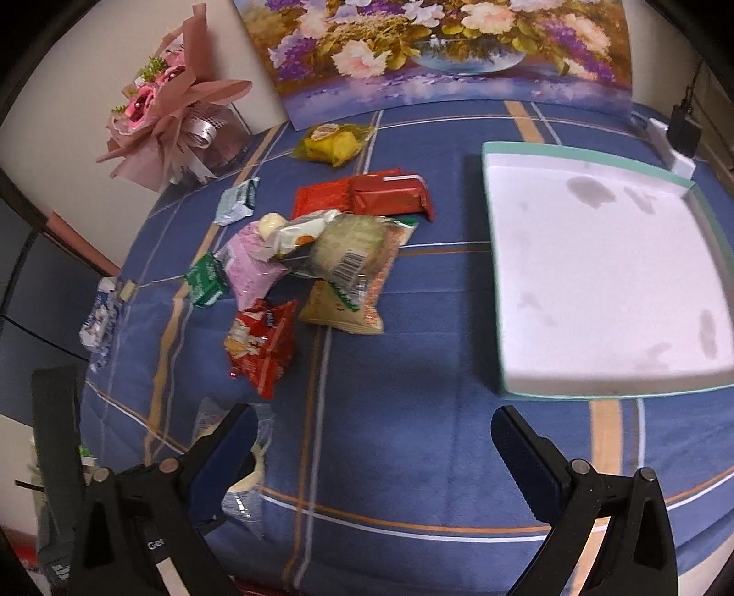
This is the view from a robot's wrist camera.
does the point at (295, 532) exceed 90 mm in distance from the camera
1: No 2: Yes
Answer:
2
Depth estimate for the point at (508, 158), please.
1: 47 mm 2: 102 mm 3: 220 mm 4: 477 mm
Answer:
3
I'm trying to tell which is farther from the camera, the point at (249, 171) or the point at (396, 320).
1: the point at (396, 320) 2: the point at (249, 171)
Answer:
2
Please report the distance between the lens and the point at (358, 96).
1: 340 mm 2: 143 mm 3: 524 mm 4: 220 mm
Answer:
1
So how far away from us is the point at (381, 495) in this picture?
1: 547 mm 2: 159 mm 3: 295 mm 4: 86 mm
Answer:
2
